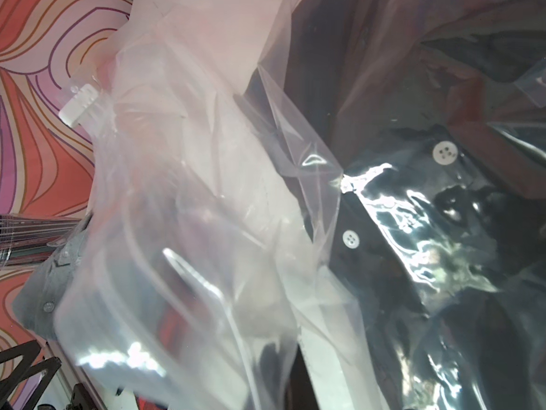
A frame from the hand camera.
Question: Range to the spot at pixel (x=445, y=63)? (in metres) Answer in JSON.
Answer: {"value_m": 0.135}

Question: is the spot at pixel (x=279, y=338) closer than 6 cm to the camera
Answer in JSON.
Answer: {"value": false}

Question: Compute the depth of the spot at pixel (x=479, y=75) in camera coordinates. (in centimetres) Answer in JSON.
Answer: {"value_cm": 12.8}

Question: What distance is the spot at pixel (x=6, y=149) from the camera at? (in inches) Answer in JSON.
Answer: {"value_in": 24.7}

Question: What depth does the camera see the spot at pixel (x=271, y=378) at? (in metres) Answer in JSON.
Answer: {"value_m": 0.080}

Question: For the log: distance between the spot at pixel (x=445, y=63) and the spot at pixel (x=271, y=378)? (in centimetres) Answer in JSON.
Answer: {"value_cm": 13.8}

